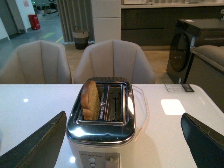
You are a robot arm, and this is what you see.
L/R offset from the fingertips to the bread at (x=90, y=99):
Left 6.0 cm
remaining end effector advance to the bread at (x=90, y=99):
19.2 cm
